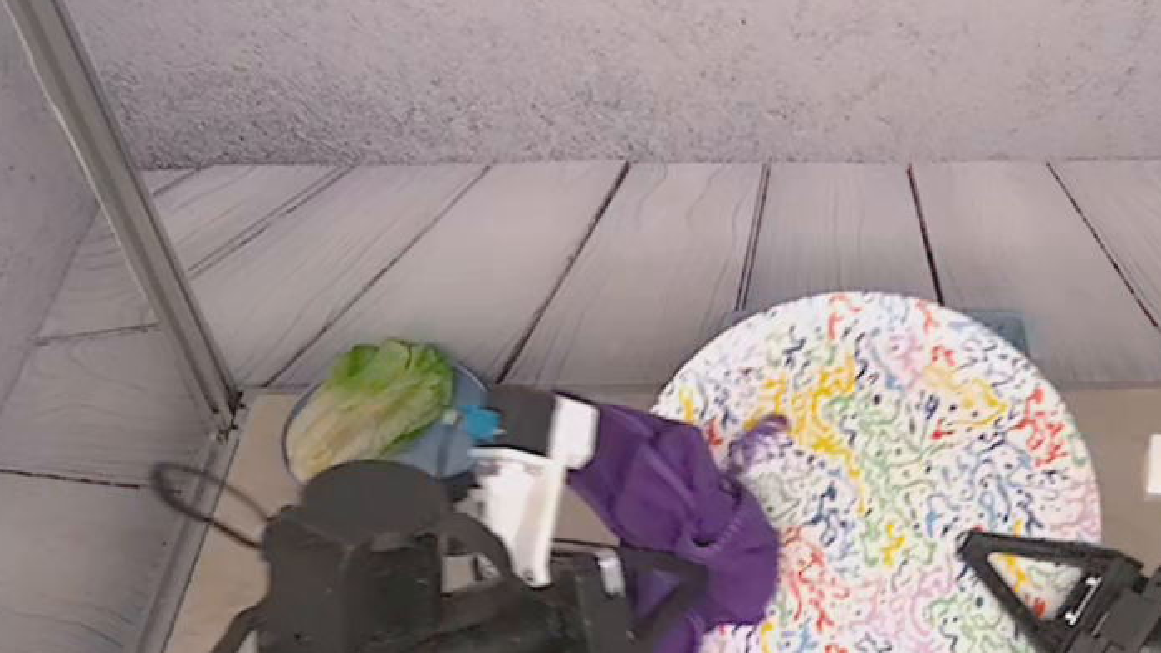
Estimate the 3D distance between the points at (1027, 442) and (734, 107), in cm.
50.0
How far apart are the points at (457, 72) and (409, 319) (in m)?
0.266
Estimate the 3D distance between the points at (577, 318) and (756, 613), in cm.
62.2
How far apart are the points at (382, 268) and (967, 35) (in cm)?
56.2
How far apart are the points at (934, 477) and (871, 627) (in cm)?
8.7
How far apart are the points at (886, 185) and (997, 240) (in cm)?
12.1
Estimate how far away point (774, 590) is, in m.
0.654
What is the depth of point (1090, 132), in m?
1.057
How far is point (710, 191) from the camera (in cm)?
110.3
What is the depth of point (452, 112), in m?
1.044
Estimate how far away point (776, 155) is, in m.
1.076
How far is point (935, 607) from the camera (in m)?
0.657
